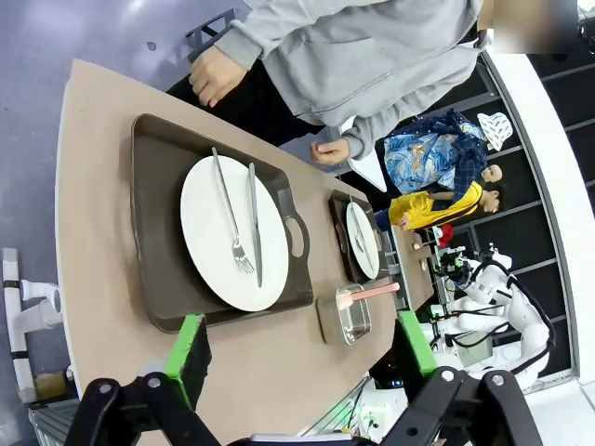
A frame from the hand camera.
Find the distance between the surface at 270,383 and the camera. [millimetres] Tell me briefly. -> 512 mm from the camera.
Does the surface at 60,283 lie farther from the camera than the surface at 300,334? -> No
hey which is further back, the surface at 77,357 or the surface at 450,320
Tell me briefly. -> Probably the surface at 450,320.
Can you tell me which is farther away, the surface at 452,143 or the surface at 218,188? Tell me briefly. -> I think the surface at 452,143.
